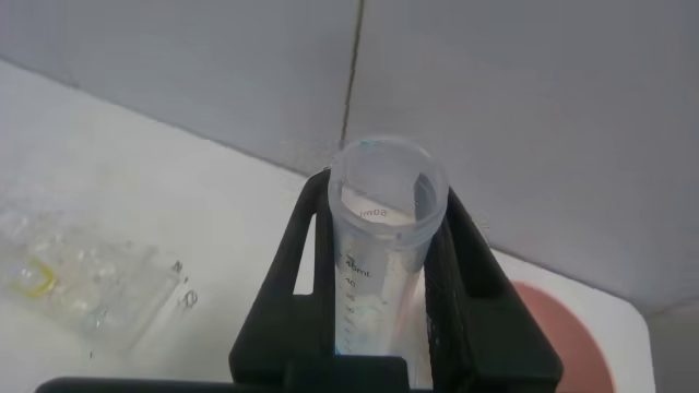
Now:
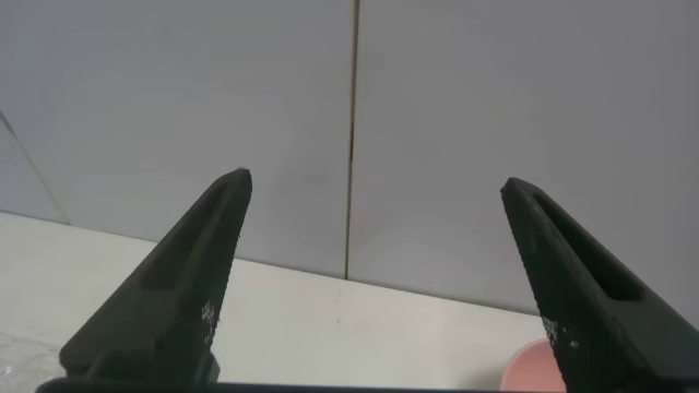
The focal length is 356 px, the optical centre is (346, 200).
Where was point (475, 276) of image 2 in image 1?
hidden
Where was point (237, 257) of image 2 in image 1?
[236, 148]
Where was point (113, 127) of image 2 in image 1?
out of view
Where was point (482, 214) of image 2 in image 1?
[475, 153]
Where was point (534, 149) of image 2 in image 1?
[543, 97]
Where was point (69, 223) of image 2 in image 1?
[77, 87]
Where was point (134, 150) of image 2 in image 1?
[133, 23]
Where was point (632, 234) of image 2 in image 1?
[620, 200]
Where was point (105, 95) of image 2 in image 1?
out of view
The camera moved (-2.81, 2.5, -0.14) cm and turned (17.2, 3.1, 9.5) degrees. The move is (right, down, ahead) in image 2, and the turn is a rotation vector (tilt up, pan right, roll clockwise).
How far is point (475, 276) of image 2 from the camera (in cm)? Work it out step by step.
Same point in image 1: hidden, so can't triangulate
Estimated depth ≈ 38.7 cm
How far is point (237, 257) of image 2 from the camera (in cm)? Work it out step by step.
Same point in image 1: (236, 148)
Lens distortion: small
With the camera's turn undone = (236, 148) rotated by (-17.2, -3.1, -9.5) degrees = (215, 276)
Shift in x = 215 - 237 = -22 px
Pixels from centre = 215 - 346 = -131 px
Depth = (focal length * move right - pixels from centre * move ahead) / shift = (356 * (-2.81) - (-131) * (-0.14)) / (-22) = (-1000.36 - 18.34) / (-22) = -1018.7 / (-22) = 46.3 cm
